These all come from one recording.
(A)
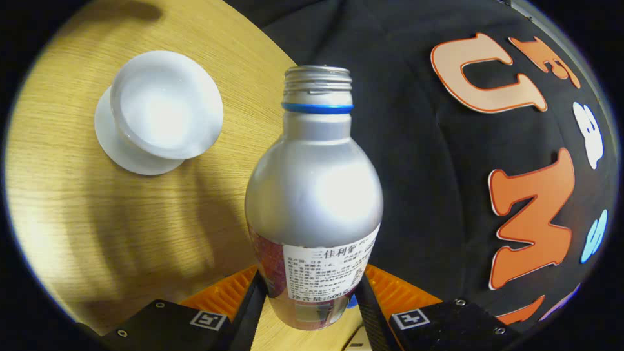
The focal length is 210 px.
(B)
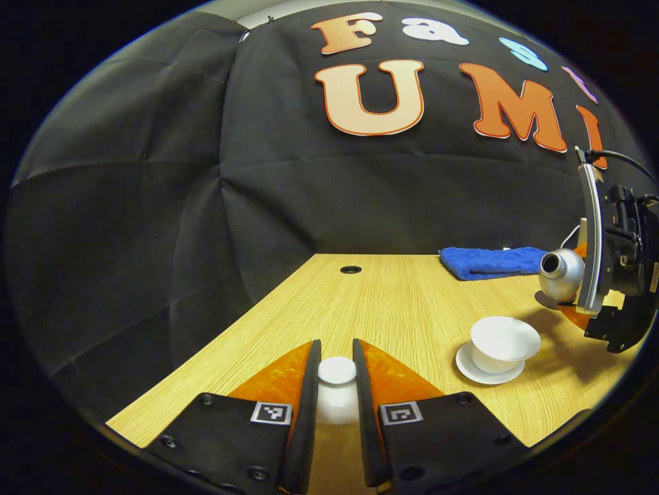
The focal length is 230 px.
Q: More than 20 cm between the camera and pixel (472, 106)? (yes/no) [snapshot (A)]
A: Yes
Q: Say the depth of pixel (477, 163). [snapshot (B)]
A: Its depth is about 47.0 cm.
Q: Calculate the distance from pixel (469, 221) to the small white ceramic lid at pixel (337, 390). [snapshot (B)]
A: Just about 62.7 cm.
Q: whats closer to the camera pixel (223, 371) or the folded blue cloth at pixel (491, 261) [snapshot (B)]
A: Pixel (223, 371) is closest.
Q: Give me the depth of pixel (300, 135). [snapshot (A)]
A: 7.8 cm or so.
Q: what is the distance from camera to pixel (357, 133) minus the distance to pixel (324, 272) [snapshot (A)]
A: 41.6 cm more distance.
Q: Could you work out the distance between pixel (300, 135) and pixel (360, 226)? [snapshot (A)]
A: About 4.6 cm, straight-line.
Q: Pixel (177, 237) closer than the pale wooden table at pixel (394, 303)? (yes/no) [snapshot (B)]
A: No
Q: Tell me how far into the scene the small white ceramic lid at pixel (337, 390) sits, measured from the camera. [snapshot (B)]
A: 9.2 cm from the camera.
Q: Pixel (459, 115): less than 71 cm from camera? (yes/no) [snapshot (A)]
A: Yes
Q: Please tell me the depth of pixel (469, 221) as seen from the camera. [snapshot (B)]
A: 54.5 cm, roughly.
